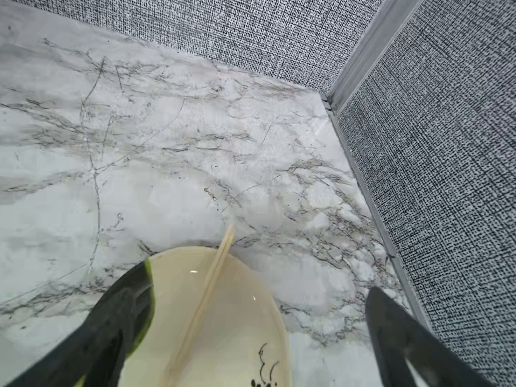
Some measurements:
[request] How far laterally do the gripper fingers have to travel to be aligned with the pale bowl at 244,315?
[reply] left by 0.7 centimetres
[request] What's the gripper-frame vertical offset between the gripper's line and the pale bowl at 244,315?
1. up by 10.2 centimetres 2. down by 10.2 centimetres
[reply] 2. down by 10.2 centimetres
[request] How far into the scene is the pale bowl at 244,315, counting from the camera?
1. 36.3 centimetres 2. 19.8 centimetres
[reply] 2. 19.8 centimetres
